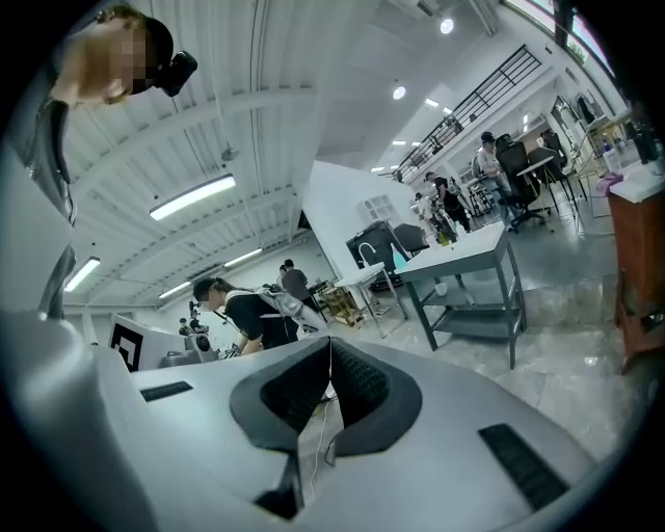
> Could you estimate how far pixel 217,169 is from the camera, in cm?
162.2 centimeters
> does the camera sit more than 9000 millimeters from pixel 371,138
no
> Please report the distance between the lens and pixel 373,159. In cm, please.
657.9 centimeters
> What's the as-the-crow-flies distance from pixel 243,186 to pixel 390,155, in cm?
720.4 centimeters
